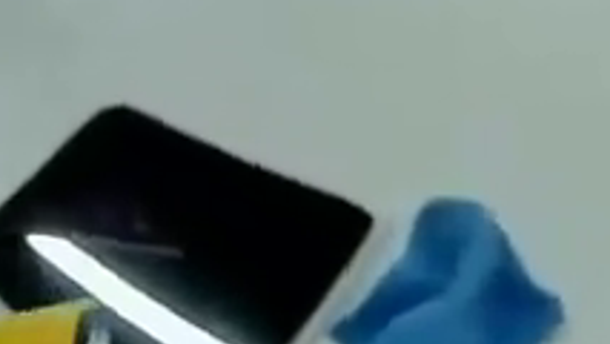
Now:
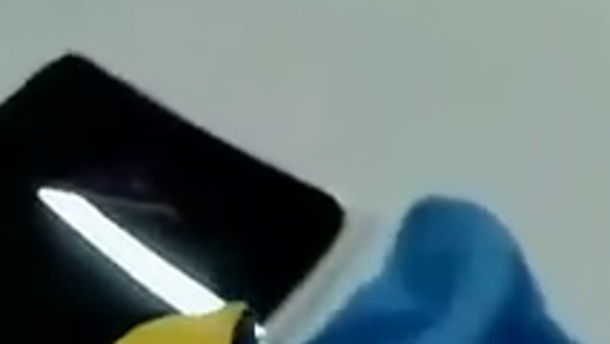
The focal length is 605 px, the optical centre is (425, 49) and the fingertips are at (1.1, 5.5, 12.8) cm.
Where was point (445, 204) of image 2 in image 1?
[451, 204]
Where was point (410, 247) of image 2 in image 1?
[429, 234]
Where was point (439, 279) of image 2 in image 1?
[448, 256]
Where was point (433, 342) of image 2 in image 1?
[445, 301]
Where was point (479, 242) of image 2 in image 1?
[476, 229]
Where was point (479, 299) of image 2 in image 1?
[477, 270]
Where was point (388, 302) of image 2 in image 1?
[412, 274]
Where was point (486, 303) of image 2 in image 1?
[482, 272]
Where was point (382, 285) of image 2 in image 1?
[407, 261]
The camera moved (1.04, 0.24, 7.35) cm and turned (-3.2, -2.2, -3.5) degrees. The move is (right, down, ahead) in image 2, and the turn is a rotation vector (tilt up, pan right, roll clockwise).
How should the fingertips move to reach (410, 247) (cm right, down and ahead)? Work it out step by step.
Match in image 1: (429, 234)
Lens distortion: small
With the camera's turn undone = (429, 234) rotated by (3.2, 2.2, 3.5) degrees = (442, 198)
Shift in y = 198 - 247 = -49 px
Pixels from centre = 198 - 49 = 149 px
Depth = (focal length · move down - pixels from centre · move ahead) / shift = (605 · 0.24 - 149 · 7.35) / (-49) = (145.2 - 1095.15) / (-49) = -949.95 / (-49) = 19.4 cm
Right of the camera ≈ -0.5 cm
Down from the camera ≈ 6.6 cm
From the fingertips = (right, down, depth) - fingertips = (-0.5, 6.6, 19.4) - (1.1, 5.5, 12.8) = (-1.6, 1.1, 6.6) cm
If I closed now, would that point be between the fingertips? no
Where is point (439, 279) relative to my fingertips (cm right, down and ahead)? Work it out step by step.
Match in image 1: (448, 256)
Lens distortion: small
With the camera's turn undone = (448, 256) rotated by (3.2, 2.2, 3.5) degrees = (459, 221)
Shift in y = 221 - 279 = -58 px
Pixels from centre = 221 - 49 = 172 px
Depth = (focal length · move down - pixels from centre · move ahead) / shift = (605 · 0.24 - 172 · 7.35) / (-58) = (145.2 - 1264.2) / (-58) = -1119 / (-58) = 19.3 cm
Right of the camera ≈ 0.5 cm
Down from the camera ≈ 7.7 cm
From the fingertips = (right, down, depth) - fingertips = (0.5, 7.7, 19.3) - (1.1, 5.5, 12.8) = (-0.6, 2.2, 6.5) cm
If I closed now, would that point be between the fingertips? no
